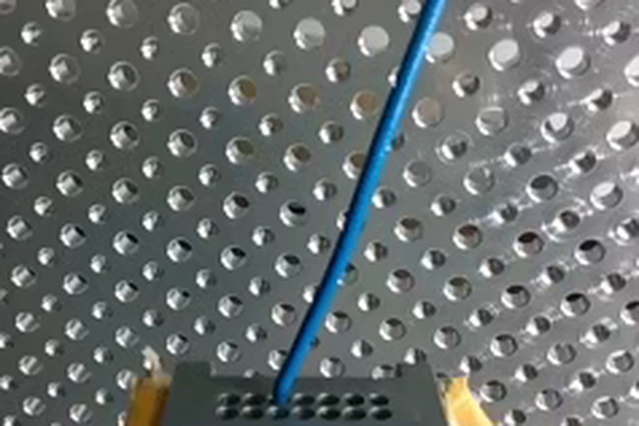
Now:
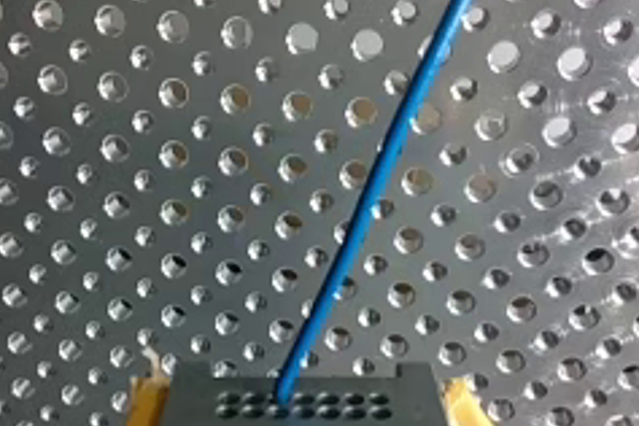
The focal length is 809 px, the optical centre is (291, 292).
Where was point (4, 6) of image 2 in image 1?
out of view
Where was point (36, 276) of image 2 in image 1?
out of view
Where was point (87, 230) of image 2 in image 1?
[42, 207]
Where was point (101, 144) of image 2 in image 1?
[53, 124]
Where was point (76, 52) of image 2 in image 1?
[28, 34]
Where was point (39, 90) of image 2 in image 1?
out of view
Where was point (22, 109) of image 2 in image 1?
out of view
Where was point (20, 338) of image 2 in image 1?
out of view
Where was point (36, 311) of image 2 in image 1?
out of view
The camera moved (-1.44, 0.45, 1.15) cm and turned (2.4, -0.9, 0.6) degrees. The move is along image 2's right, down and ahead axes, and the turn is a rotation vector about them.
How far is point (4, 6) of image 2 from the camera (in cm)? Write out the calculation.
Same point in image 1: out of view, so can't triangulate
Depth by eye ~ 25.6 cm
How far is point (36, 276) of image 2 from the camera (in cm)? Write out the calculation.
Same point in image 1: out of view, so can't triangulate
Depth by eye ~ 29.8 cm
